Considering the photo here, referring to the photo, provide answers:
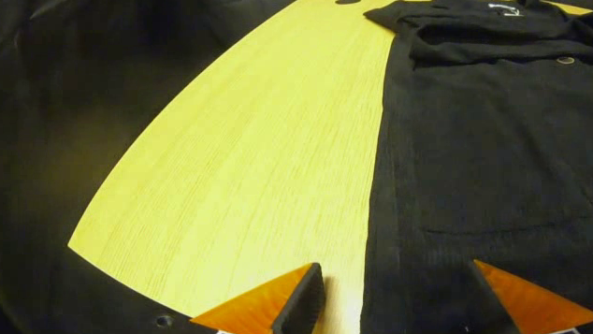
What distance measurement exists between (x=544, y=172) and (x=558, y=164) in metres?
0.014

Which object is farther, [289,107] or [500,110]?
[289,107]

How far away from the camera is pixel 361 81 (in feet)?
0.878

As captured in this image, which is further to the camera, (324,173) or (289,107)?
(289,107)

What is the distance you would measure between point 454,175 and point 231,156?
0.164m

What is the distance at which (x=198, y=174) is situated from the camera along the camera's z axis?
0.227 m

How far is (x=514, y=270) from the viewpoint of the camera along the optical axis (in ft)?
0.369

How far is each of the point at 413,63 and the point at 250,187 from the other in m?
0.208

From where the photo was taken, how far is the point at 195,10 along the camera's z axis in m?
0.775

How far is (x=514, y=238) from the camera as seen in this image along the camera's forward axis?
0.407 feet

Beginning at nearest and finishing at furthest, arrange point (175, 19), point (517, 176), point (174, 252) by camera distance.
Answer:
point (517, 176)
point (174, 252)
point (175, 19)

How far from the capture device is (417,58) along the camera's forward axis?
0.861 ft

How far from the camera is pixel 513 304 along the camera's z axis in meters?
0.078

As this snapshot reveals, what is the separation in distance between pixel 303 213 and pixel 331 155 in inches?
2.10

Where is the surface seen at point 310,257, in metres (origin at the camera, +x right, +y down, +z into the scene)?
(0.005, 0.057, 0.158)

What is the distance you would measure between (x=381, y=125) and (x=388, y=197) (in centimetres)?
7.2

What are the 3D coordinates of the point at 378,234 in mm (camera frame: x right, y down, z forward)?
(43, 42, 153)

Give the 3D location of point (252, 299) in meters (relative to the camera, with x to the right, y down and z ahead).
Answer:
(-0.023, 0.063, 0.115)

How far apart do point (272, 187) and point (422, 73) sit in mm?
188

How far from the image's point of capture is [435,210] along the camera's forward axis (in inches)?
6.06

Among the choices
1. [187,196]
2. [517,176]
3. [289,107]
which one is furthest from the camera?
[289,107]

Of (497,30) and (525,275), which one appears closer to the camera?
(525,275)

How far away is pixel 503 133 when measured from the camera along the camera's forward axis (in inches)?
6.91
